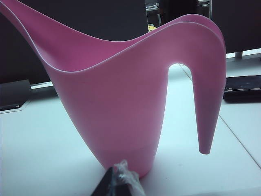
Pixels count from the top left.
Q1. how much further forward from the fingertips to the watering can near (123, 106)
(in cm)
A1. about 9.2 centimeters

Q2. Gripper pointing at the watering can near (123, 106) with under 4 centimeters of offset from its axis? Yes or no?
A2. yes

